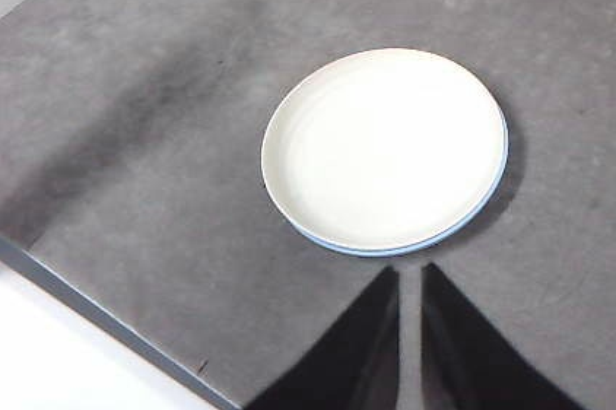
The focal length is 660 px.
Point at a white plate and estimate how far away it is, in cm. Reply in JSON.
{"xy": [387, 145], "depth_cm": 56.7}
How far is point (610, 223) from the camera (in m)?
0.49
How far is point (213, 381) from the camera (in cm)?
47.4
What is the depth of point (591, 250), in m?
0.48
